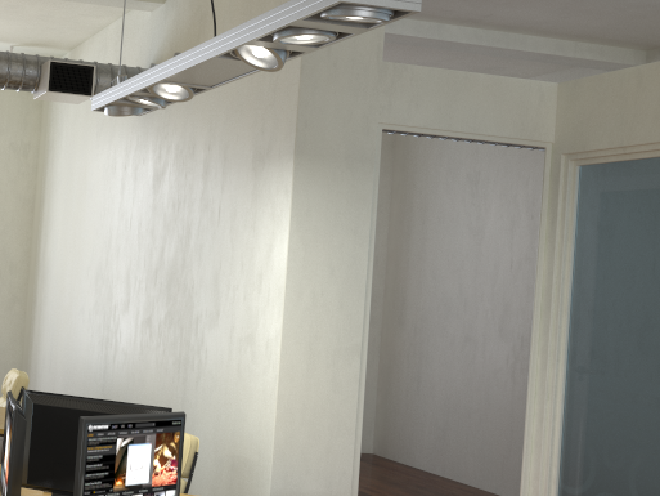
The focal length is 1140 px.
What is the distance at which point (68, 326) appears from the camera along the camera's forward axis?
37.9 ft

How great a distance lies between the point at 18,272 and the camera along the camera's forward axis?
13305 millimetres

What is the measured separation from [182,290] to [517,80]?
2.75 m

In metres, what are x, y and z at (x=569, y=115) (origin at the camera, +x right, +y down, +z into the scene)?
(1.44, -0.84, 8.01)

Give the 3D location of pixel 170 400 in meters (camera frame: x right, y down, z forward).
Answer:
(-1.18, 1.17, 8.80)

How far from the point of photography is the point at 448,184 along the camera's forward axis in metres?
14.5

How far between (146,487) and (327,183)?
8.73 feet

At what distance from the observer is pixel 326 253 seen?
290 inches

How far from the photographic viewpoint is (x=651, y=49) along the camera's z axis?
1183 centimetres

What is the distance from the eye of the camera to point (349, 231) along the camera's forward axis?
7.45 meters

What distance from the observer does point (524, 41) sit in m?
11.3

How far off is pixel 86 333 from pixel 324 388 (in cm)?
423

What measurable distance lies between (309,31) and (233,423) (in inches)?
153

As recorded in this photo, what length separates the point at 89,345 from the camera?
35.6 feet

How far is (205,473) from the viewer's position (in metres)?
8.09

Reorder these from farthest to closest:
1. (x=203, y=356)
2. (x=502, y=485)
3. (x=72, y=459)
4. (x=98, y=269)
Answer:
(x=502, y=485) > (x=98, y=269) > (x=203, y=356) > (x=72, y=459)

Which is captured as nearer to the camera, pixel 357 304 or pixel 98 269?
pixel 357 304

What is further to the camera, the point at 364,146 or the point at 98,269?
the point at 98,269

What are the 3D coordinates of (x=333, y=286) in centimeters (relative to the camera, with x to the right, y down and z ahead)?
(1, 24, 739)

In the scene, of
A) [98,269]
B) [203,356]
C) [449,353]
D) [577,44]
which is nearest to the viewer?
[203,356]

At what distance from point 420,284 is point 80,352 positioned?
5088mm

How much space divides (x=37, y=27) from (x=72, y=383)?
3.64 metres

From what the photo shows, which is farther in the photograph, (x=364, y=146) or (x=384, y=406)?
(x=384, y=406)
